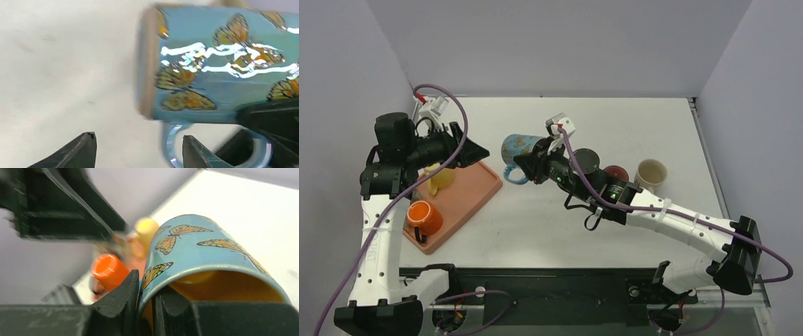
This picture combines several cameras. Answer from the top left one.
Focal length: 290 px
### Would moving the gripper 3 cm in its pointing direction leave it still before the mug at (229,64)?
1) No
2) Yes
2)

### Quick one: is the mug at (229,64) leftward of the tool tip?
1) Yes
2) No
2)

